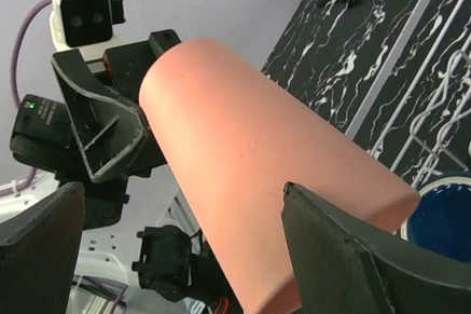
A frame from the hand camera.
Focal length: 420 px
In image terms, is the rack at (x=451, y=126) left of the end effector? no
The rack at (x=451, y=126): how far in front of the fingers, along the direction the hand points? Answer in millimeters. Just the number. 200
